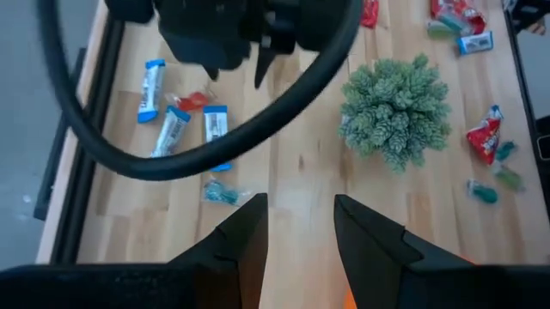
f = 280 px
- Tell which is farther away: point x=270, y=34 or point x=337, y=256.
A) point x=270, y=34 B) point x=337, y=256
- B) point x=337, y=256
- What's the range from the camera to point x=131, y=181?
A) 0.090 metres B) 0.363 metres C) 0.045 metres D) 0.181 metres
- B) 0.363 metres
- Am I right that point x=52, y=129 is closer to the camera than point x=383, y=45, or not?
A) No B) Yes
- A) No
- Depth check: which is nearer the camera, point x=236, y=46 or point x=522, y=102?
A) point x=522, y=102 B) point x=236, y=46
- B) point x=236, y=46
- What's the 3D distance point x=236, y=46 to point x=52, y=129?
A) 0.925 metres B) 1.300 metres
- B) 1.300 metres
